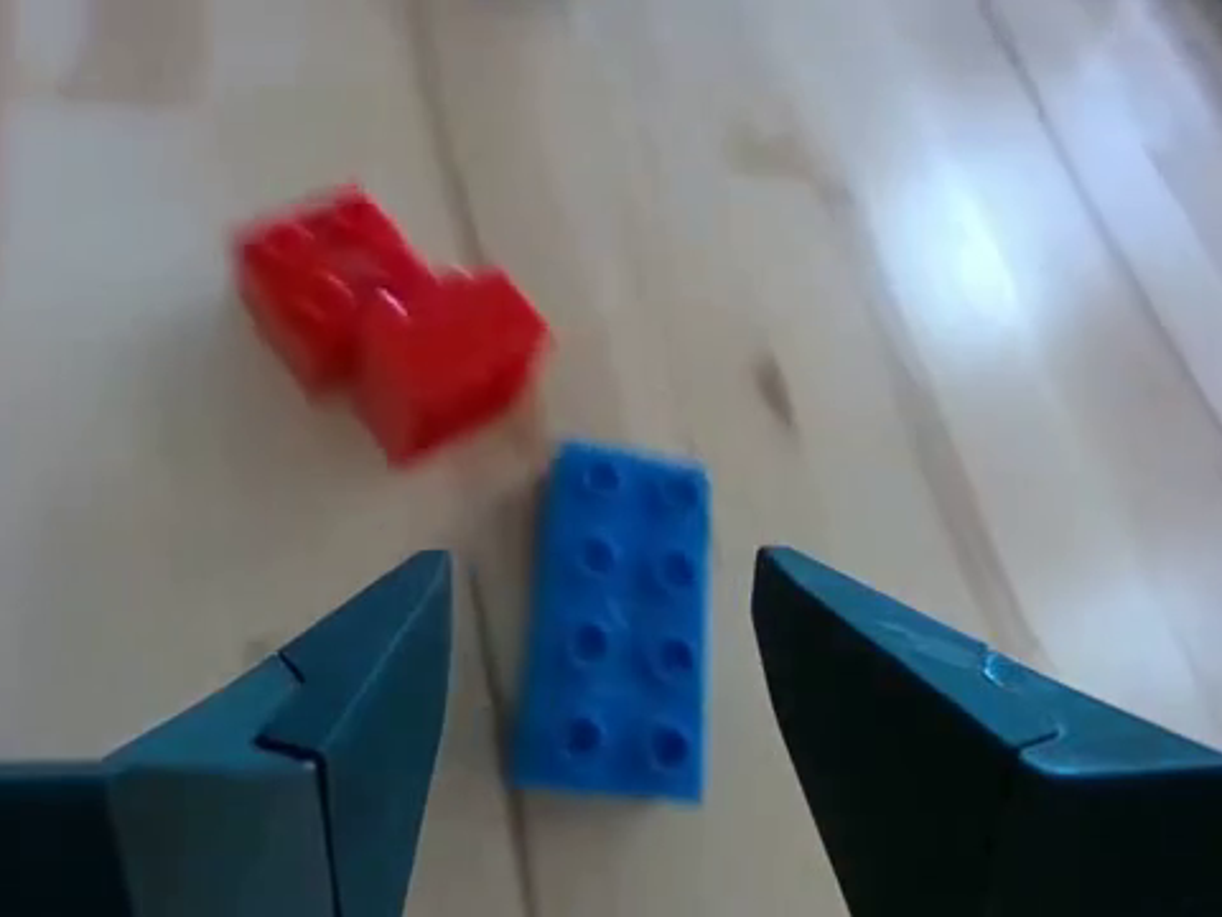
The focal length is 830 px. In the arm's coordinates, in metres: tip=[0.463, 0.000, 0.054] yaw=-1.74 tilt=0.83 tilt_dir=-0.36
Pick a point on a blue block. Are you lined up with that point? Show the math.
Blue block: at (609, 714)
Going straight down, the gripper lands at: (550, 664)
Error right in the picture ≈ 0.011 m
Error up in the picture ≈ -0.008 m
Picture right, in the arm's axes = (cos(yaw), sin(yaw)) = (cos(-1.74), sin(-1.74)) = (-0.168, -0.986)
Picture up, in the arm's axes = (-sin(yaw), cos(yaw)) = (0.986, -0.168)
Move = error right · picture right + error up · picture up = 0.011 · (-0.168, -0.986) + (-0.008) · (0.986, -0.168) = (-0.010, -0.010) m
Goal = tip + move = (0.463, 0.000) + (-0.010, -0.010) = (0.453, -0.010) m
Length of the move = √((-0.010)² + (-0.010)²) = 0.014 m
Lined up (within 0.02 m)? 0.014 < 0.02, so yes
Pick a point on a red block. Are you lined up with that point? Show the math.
Red block: at (451, 347)
Going straight down, the gripper lands at: (550, 664)
Error right in the picture ≈ -0.022 m
Error up in the picture ≈ 0.054 m
Picture right, in the arm's axes = (cos(yaw), sin(yaw)) = (cos(-1.74), sin(-1.74)) = (-0.168, -0.986)
Picture up, in the arm's axes = (-sin(yaw), cos(yaw)) = (0.986, -0.168)
Move = error right · picture right + error up · picture up = -0.022 · (-0.168, -0.986) + 0.054 · (0.986, -0.168) = (0.057, 0.013) m
Goal = tip + move = (0.463, 0.000) + (0.057, 0.013) = (0.520, 0.013) m
Length of the move = √(0.057² + 0.013²) = 0.058 m
Lined up (within 0.02 m)? 0.058 ≥ 0.02, so no
